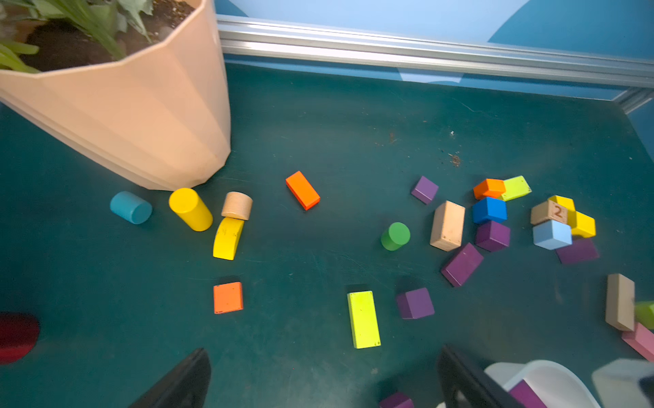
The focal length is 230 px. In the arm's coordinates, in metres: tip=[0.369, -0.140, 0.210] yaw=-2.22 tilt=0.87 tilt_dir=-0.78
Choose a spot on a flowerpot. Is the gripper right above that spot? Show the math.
Flowerpot: at (141, 117)
Spot straight below the gripper: (297, 331)
Offset right in the image ≈ -0.140 m
Offset up in the image ≈ 0.153 m
Image right, in the arm's axes = (cos(yaw), sin(yaw)) = (cos(-2.22), sin(-2.22)) = (-0.605, -0.797)
Image up, in the arm's axes = (-sin(yaw), cos(yaw)) = (0.797, -0.605)
Move = offset right × image right + offset up × image up = -0.140 × (-0.605, -0.797) + 0.153 × (0.797, -0.605) = (0.207, 0.019) m
Target = tip + move = (0.369, -0.140) + (0.207, 0.019) = (0.576, -0.121) m
Length of the move = √(0.207² + 0.019²) = 0.208 m
Lined up (within 0.02 m)? 0.208 ≥ 0.02, so no
